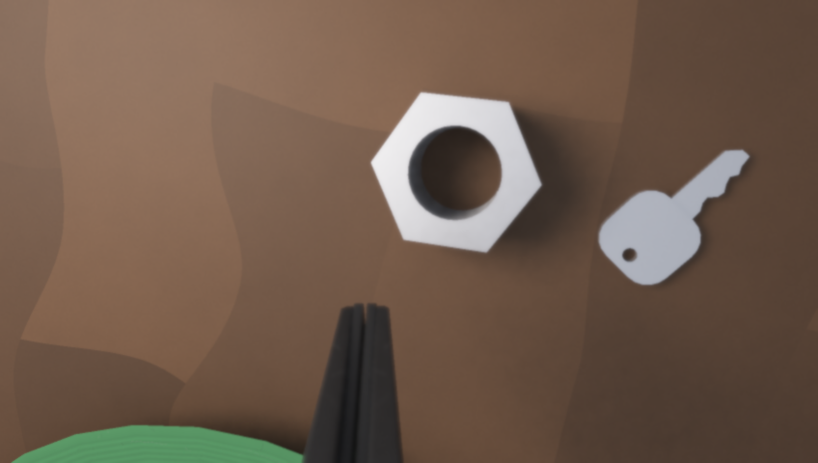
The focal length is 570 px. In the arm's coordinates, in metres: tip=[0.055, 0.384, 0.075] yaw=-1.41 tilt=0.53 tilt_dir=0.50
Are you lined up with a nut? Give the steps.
Nut: at (411, 188)
Spot straight below the gripper: (407, 273)
Error right in the picture ≈ 0.005 m
Error up in the picture ≈ 0.027 m
Picture right, in the arm's axes = (cos(yaw), sin(yaw)) = (cos(-1.41), sin(-1.41)) = (0.160, -0.987)
Picture up, in the arm's axes = (-sin(yaw), cos(yaw)) = (0.987, 0.160)
Move = error right × picture right + error up × picture up = 0.005 × (0.160, -0.987) + 0.027 × (0.987, 0.160) = (0.027, -0.001) m
Goal = tip + move = (0.055, 0.384) + (0.027, -0.001) = (0.082, 0.383) m
Length of the move = √(0.027² + (-0.001)²) = 0.027 m
Lined up (within 0.02 m)? 0.027 ≥ 0.02, so no
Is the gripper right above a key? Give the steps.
Key: at (664, 223)
Spot straight below the gripper: (407, 273)
Error right in the picture ≈ 0.073 m
Error up in the picture ≈ 0.017 m
Picture right, in the arm's axes = (cos(yaw), sin(yaw)) = (cos(-1.41), sin(-1.41)) = (0.160, -0.987)
Picture up, in the arm's axes = (-sin(yaw), cos(yaw)) = (0.987, 0.160)
Move = error right × picture right + error up × picture up = 0.073 × (0.160, -0.987) + 0.017 × (0.987, 0.160) = (0.028, -0.069) m
Goal = tip + move = (0.055, 0.384) + (0.028, -0.069) = (0.083, 0.315) m
Length of the move = √(0.028² + (-0.069)²) = 0.074 m
Lined up (within 0.02 m)? 0.074 ≥ 0.02, so no
